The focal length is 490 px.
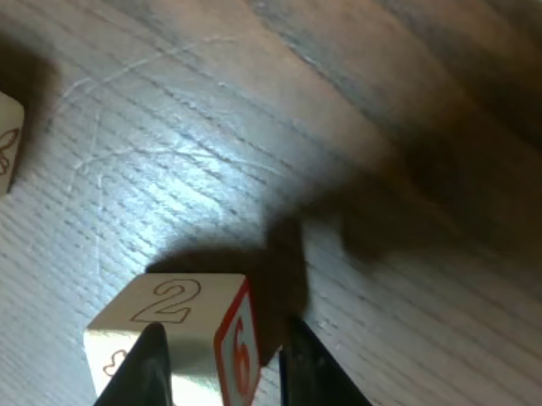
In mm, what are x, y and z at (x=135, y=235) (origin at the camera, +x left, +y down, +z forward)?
(36, 8, 126)

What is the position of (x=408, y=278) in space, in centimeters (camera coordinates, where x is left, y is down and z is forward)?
(-3.0, 1.7, 11.3)

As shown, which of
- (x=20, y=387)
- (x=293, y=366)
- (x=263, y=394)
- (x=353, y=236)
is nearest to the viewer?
(x=293, y=366)

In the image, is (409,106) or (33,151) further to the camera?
(33,151)

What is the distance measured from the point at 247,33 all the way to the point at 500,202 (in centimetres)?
6.3

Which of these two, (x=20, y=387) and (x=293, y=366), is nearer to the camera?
(x=293, y=366)

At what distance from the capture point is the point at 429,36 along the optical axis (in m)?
0.096

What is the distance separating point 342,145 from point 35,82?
0.079 m

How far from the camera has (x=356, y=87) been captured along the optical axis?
10.2cm

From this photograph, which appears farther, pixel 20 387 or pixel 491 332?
pixel 20 387

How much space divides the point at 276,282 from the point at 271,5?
64 mm

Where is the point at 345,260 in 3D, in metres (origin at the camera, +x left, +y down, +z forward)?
(-0.017, 0.013, 0.115)

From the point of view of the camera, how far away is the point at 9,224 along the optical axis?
13.4 cm

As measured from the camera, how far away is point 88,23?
11.0 centimetres

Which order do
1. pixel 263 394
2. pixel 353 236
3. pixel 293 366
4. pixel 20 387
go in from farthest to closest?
pixel 20 387, pixel 263 394, pixel 353 236, pixel 293 366

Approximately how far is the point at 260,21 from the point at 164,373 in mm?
72

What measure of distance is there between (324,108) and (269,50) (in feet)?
0.056

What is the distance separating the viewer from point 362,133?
10.5 centimetres

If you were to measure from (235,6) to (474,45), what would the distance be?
4.8cm

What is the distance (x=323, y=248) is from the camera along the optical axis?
0.115 metres

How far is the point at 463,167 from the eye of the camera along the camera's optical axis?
103mm

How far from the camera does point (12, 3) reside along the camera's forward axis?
11.2 centimetres

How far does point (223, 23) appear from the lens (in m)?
0.103
